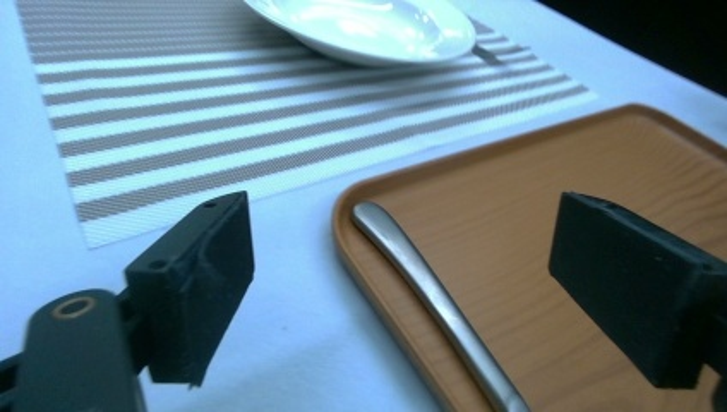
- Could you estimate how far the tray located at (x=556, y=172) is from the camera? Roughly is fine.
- 261mm
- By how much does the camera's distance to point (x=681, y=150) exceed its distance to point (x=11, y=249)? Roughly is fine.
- 190mm
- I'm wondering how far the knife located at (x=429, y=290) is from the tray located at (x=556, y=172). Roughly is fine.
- 158mm
